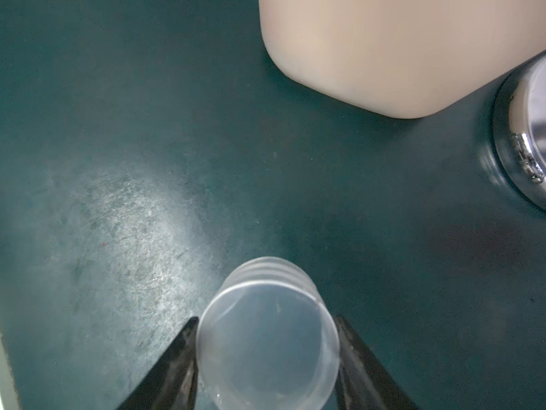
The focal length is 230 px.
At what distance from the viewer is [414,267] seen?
20.5 centimetres

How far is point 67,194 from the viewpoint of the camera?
0.193m

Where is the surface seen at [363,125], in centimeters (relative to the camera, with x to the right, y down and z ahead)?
(8.4, -6.9, 21.8)

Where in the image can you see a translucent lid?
(267, 348)

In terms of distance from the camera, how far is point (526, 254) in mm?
213

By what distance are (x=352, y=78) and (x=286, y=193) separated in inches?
3.87

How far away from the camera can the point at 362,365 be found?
0.072 meters

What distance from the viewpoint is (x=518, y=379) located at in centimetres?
20.0

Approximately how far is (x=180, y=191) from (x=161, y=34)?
0.147 m

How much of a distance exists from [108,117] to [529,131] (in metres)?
0.370

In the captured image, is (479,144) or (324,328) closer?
(324,328)

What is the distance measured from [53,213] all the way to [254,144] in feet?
0.601

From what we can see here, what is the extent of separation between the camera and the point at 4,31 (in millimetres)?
205

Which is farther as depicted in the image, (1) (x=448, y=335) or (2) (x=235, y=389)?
(1) (x=448, y=335)

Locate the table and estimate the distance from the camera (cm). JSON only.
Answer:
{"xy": [104, 177], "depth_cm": 19.6}

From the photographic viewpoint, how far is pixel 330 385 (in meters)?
0.083

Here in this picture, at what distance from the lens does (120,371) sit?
0.180 meters

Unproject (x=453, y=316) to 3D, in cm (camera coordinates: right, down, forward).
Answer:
(15.2, 8.7, 20.3)
